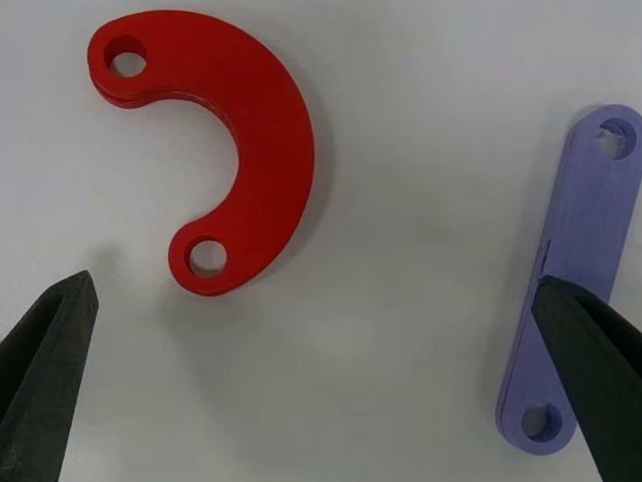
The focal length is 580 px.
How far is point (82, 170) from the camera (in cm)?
14.5
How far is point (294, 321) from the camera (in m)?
0.147
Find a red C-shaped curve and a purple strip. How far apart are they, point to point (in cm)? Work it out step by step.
Red C-shaped curve: at (211, 68), depth: about 13.9 cm
Purple strip: at (599, 174), depth: about 14.2 cm
Offset in the image plane: about 9.8 cm
Depth offset = 14.2 - 13.9 = 0.3 cm
Total distance = sqrt(offset in the image plane^2 + depth offset^2) = sqrt(9.8^2 + 0.3^2) = 9.8 cm
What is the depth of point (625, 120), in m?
0.141
